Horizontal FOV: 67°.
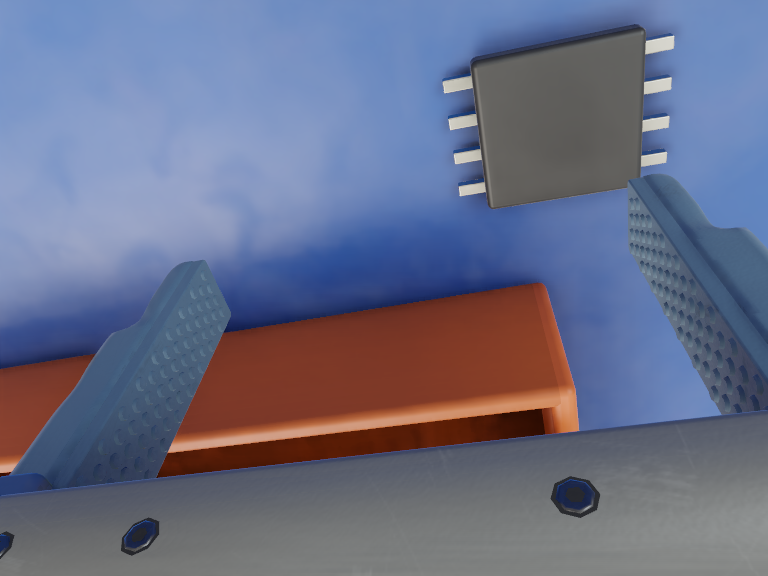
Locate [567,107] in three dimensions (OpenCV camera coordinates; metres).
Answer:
(0.056, -0.055, 0.176)

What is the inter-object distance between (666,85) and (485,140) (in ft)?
0.184

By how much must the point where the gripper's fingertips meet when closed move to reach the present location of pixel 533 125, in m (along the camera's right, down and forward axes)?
(0.040, -0.041, 0.025)

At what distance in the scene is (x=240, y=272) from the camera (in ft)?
0.752

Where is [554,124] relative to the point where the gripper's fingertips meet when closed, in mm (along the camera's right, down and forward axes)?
(46, -41, 25)

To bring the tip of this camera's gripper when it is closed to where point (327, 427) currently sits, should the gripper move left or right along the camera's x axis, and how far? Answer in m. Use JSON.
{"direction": "left", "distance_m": 0.025}

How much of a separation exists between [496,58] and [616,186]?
59 mm

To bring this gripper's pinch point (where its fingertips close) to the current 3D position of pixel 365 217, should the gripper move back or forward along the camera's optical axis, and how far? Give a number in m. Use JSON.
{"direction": "forward", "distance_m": 0.057}

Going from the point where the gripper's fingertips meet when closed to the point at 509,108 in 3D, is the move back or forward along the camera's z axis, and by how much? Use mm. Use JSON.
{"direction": "forward", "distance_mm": 23}

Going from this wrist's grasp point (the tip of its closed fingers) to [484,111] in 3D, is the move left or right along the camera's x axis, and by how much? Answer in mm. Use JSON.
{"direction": "right", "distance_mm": 24}

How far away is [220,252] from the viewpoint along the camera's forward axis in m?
0.225

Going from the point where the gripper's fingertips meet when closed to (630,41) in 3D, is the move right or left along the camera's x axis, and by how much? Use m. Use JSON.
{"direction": "right", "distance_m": 0.063}

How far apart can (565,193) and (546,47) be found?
4.7 cm

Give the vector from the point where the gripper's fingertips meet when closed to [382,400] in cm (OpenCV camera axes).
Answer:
(-0.7, 4.6, 3.5)

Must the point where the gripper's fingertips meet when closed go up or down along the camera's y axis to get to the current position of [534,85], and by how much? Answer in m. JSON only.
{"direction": "up", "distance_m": 0.051}

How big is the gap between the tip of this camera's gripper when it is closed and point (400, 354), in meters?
0.061

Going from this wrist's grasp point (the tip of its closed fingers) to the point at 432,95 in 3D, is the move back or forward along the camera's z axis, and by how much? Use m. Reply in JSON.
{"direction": "forward", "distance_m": 0.030}

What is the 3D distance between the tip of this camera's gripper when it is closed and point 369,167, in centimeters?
5.8

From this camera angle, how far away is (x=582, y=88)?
17.2 cm

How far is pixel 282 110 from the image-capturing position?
19.1 centimetres
